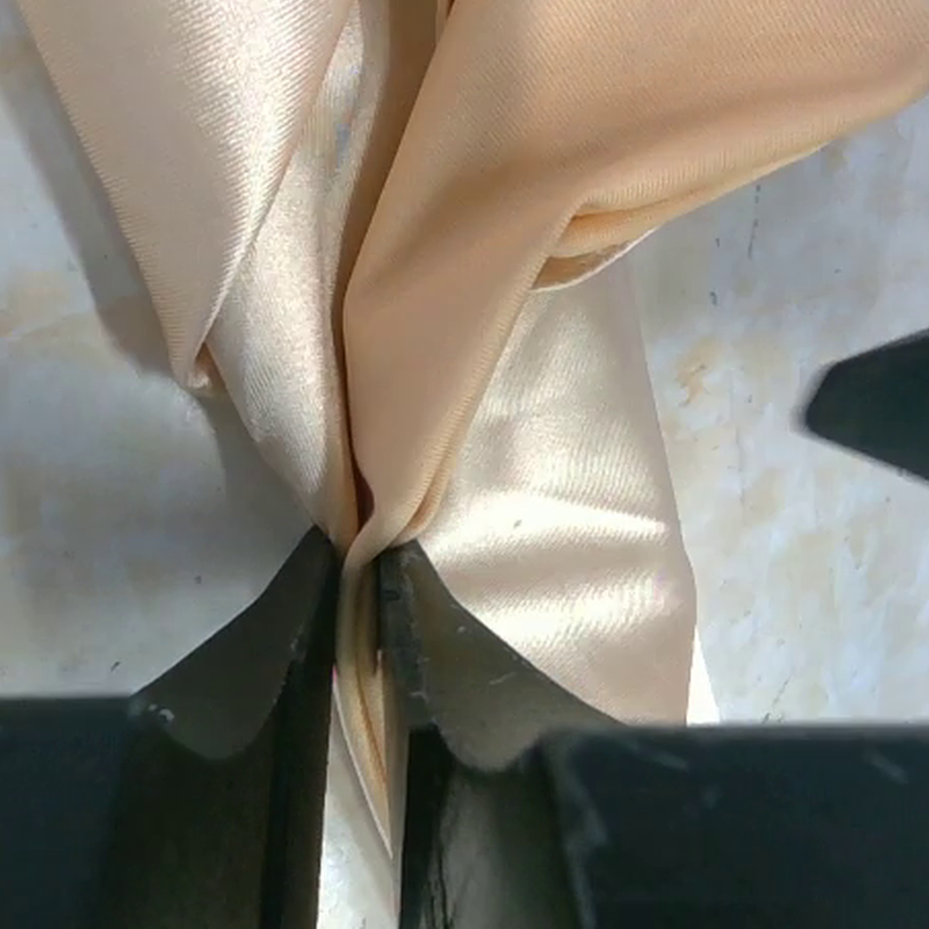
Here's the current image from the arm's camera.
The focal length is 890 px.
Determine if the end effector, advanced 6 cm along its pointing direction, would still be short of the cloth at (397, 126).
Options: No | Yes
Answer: No
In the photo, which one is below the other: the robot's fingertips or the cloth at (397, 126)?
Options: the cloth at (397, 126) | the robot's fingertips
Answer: the robot's fingertips
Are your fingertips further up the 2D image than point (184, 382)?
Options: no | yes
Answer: no
